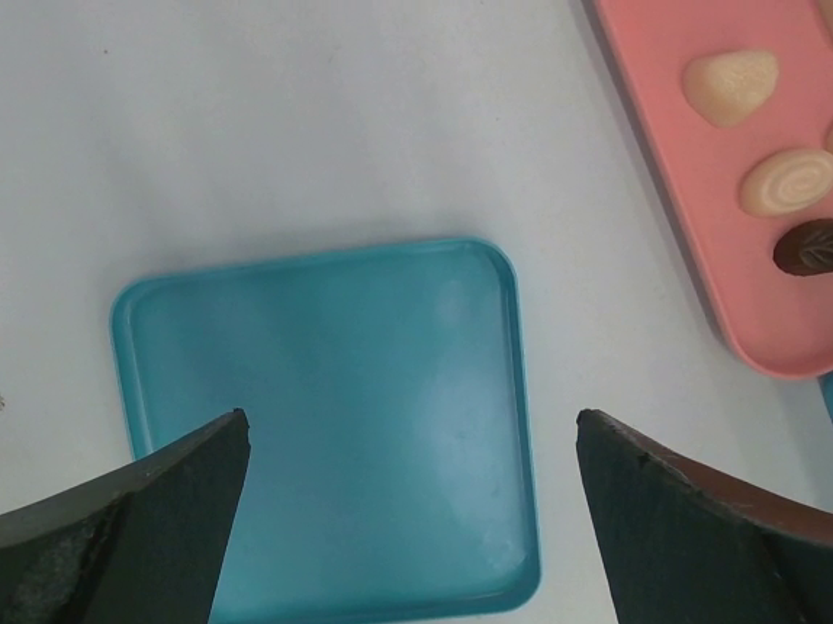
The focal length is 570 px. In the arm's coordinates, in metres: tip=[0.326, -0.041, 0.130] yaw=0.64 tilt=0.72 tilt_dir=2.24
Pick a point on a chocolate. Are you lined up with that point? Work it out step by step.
Chocolate: at (816, 247)
Spot straight below the gripper: (420, 349)
Gap right in the image: about 0.170 m
Gap up in the image: about 0.046 m
Image right, in the arm's axes = (cos(yaw), sin(yaw)) = (cos(0.64), sin(0.64)) = (0.802, 0.597)
Image up, in the arm's axes = (-sin(yaw), cos(yaw)) = (-0.597, 0.802)
Move = gap right * image right + gap up * image up = 0.170 * (0.802, 0.597) + 0.046 * (-0.597, 0.802) = (0.109, 0.138) m
New position = tip + move = (0.326, -0.041) + (0.109, 0.138) = (0.435, 0.097) m
Distance to move = sqrt(0.109^2 + 0.138^2) = 0.176 m
Lined up (within 0.02 m)? 0.176 >= 0.02, so no
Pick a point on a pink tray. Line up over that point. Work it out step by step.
Pink tray: at (794, 327)
Spot straight below the gripper: (420, 349)
Gap right in the image: about 0.174 m
Gap up in the image: about 0.010 m
Image right, in the arm's axes = (cos(yaw), sin(yaw)) = (cos(0.64), sin(0.64)) = (0.802, 0.597)
Image up, in the arm's axes = (-sin(yaw), cos(yaw)) = (-0.597, 0.802)
Move = gap right * image right + gap up * image up = 0.174 * (0.802, 0.597) + 0.010 * (-0.597, 0.802) = (0.134, 0.112) m
New position = tip + move = (0.326, -0.041) + (0.134, 0.112) = (0.460, 0.071) m
Distance to move = sqrt(0.134^2 + 0.112^2) = 0.175 m
Lined up before the move (within 0.02 m)? 0.175 >= 0.02, so no
